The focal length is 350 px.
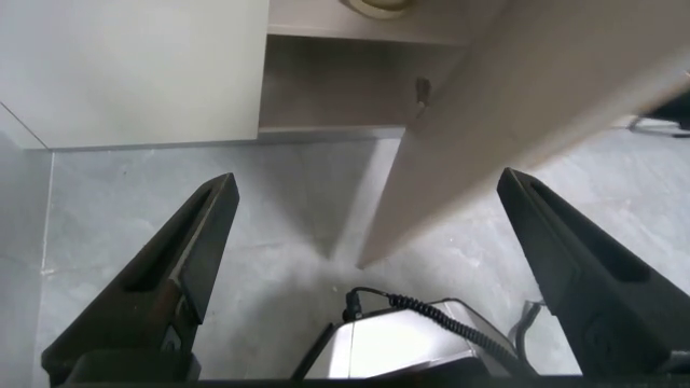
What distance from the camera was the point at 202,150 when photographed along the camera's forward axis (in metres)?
0.795

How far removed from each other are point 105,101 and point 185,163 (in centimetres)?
27.7

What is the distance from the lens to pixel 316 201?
84.3cm

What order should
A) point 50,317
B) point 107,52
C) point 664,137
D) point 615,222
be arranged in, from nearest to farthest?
1. point 107,52
2. point 50,317
3. point 615,222
4. point 664,137

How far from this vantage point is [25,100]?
0.472 metres

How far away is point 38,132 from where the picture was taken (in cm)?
53.7

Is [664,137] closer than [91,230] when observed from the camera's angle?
No

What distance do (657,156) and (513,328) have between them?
93.3cm

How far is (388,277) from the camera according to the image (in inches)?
33.19

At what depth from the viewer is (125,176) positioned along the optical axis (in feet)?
2.392

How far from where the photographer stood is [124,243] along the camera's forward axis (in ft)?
2.280

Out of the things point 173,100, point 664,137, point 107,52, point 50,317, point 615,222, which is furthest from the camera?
point 664,137

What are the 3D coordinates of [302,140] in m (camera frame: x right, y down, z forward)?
(-0.101, -0.145, 0.871)

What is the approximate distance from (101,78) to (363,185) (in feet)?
1.934

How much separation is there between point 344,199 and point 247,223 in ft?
0.790

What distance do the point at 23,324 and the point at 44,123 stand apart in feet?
1.147

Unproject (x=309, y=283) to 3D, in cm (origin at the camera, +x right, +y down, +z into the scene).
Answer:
(-7.4, 19.5, 79.0)

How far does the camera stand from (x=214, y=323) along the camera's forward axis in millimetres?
717

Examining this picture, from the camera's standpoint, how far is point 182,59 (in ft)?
1.518

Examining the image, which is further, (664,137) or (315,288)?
(664,137)

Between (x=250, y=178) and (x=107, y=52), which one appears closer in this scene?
(x=107, y=52)

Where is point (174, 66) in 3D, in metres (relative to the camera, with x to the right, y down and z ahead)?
(-0.230, -0.181, 0.469)

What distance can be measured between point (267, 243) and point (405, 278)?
0.346 metres
